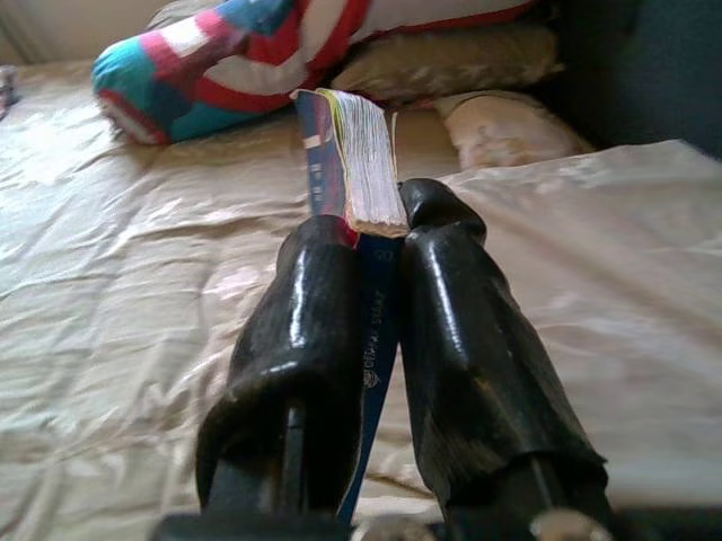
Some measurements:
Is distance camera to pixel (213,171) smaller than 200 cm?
Yes.
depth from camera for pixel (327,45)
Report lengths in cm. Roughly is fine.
78 cm.
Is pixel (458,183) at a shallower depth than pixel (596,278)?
No.
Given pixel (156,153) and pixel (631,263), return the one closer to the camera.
Pixel (631,263).
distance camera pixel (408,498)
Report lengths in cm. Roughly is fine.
38 cm.
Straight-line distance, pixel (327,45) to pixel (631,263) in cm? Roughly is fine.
62 cm.
